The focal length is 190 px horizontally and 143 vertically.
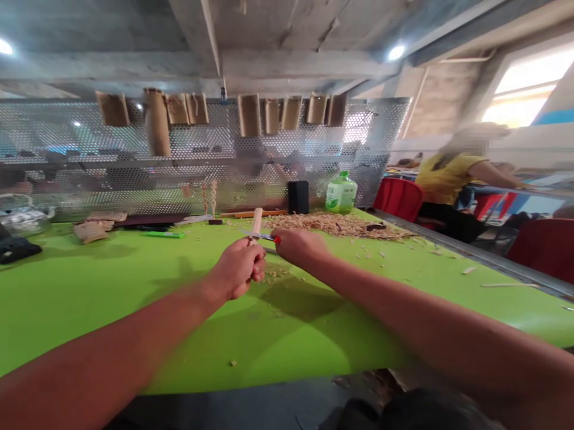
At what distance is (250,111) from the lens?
579 millimetres

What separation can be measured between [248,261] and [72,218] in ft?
2.84

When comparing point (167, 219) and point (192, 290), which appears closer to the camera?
point (192, 290)

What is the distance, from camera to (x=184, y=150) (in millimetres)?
6569

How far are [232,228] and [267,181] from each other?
0.93 meters

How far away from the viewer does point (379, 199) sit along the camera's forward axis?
193.5 cm

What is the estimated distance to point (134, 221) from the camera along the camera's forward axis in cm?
61.3

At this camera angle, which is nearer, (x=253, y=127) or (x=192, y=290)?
(x=192, y=290)

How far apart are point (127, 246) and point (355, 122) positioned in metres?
0.91

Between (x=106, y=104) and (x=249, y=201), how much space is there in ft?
2.05

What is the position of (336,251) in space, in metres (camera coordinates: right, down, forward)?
(0.118, 0.120, 0.506)

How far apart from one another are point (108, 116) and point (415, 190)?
1.83 metres

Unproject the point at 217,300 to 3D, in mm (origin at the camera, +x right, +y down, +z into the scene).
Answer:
(-91, 147, 230)

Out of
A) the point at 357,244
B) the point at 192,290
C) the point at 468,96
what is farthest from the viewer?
the point at 468,96

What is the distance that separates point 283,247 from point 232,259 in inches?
4.38

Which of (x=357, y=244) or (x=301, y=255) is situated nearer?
(x=301, y=255)

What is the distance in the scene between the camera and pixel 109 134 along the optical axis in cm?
543.2

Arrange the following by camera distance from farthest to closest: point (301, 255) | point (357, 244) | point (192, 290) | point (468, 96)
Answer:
point (468, 96) → point (357, 244) → point (301, 255) → point (192, 290)

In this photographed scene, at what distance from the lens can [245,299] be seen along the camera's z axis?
1.023 ft

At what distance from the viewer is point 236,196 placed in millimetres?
896

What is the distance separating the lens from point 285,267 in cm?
41.3

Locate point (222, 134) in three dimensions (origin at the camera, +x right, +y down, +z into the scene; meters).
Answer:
(-1.442, -2.378, 4.099)

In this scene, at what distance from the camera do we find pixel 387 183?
1.78 metres
